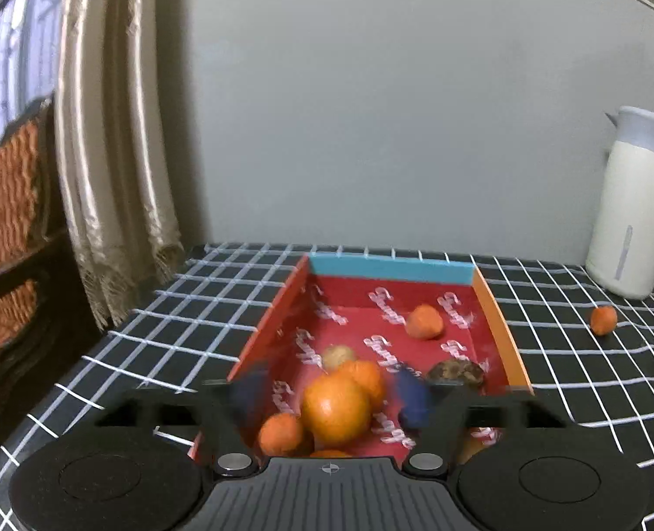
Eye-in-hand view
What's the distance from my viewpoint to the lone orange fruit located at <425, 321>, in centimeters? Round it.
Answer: The lone orange fruit located at <425, 321> sits about 27 centimeters away.
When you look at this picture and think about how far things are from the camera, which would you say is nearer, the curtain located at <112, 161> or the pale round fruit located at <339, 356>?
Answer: Should be the pale round fruit.
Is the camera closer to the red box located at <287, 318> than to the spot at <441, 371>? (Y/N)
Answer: N
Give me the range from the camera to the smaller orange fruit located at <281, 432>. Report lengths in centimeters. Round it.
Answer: It's 16 centimeters away.
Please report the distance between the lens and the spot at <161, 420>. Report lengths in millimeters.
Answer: Roughly 73 millimeters from the viewpoint.
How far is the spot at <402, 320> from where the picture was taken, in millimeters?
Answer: Somewhere near 301 millimeters.
